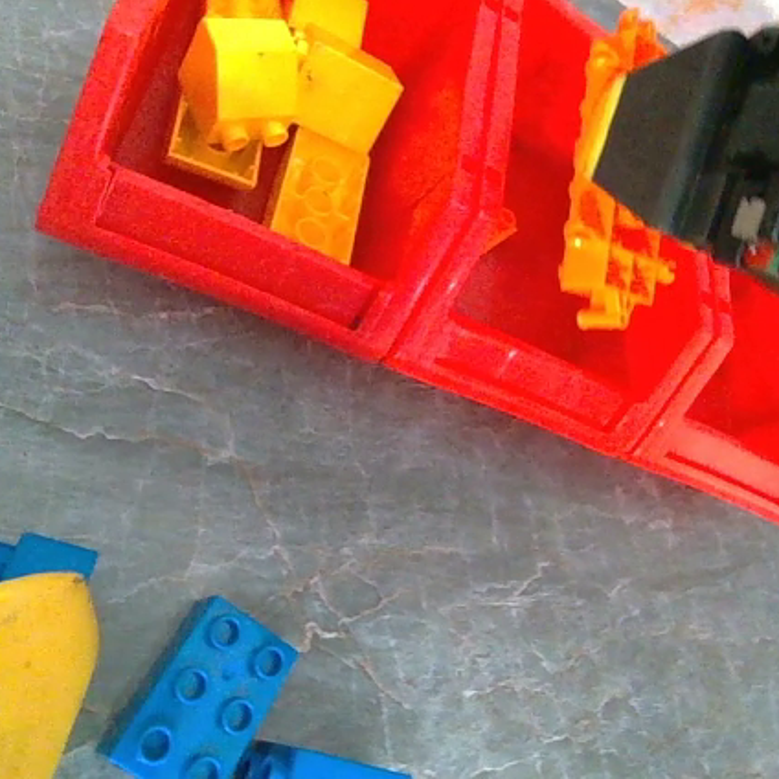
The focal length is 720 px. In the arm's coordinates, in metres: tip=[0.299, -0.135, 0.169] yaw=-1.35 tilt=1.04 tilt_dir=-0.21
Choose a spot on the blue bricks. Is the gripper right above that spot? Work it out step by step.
Blue bricks: at (206, 693)
Where the gripper would land: (137, 652)
Gap right in the picture: about 0.015 m
Gap up in the picture: about -0.011 m
Picture right, in the arm's axes = (cos(yaw), sin(yaw)) = (cos(-1.35), sin(-1.35)) = (0.219, -0.976)
Picture up, in the arm's axes = (-sin(yaw), cos(yaw)) = (0.976, 0.219)
Move = gap right * picture right + gap up * picture up = 0.015 * (0.219, -0.976) + (-0.011) * (0.976, 0.219) = (-0.007, -0.017) m
New position = tip + move = (0.299, -0.135) + (-0.007, -0.017) = (0.292, -0.152) m
Distance to move = sqrt((-0.007)^2 + (-0.017)^2) = 0.018 m
Lined up (within 0.02 m)? 0.018 < 0.02, so yes
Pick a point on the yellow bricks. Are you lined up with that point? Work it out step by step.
Yellow bricks: at (287, 101)
Where the gripper would land: (137, 652)
Gap right in the picture: about 0.009 m
Gap up in the picture: about 0.179 m
Picture right, in the arm's axes = (cos(yaw), sin(yaw)) = (cos(-1.35), sin(-1.35)) = (0.219, -0.976)
Picture up, in the arm's axes = (-sin(yaw), cos(yaw)) = (0.976, 0.219)
Move = gap right * picture right + gap up * picture up = 0.009 * (0.219, -0.976) + 0.179 * (0.976, 0.219) = (0.177, 0.030) m
New position = tip + move = (0.299, -0.135) + (0.177, 0.030) = (0.476, -0.105) m
Distance to move = sqrt(0.177^2 + 0.030^2) = 0.180 m
Lined up (within 0.02 m)? 0.180 >= 0.02, so no
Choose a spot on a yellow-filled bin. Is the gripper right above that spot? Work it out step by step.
Yellow-filled bin: at (114, 206)
Where the gripper would land: (137, 652)
Gap right in the picture: about -0.036 m
Gap up in the picture: about 0.121 m
Picture right, in the arm's axes = (cos(yaw), sin(yaw)) = (cos(-1.35), sin(-1.35)) = (0.219, -0.976)
Picture up, in the arm's axes = (-sin(yaw), cos(yaw)) = (0.976, 0.219)
Move = gap right * picture right + gap up * picture up = -0.036 * (0.219, -0.976) + 0.121 * (0.976, 0.219) = (0.110, 0.062) m
New position = tip + move = (0.299, -0.135) + (0.110, 0.062) = (0.409, -0.073) m
Distance to move = sqrt(0.110^2 + 0.062^2) = 0.126 m
Lined up (within 0.02 m)? 0.126 >= 0.02, so no
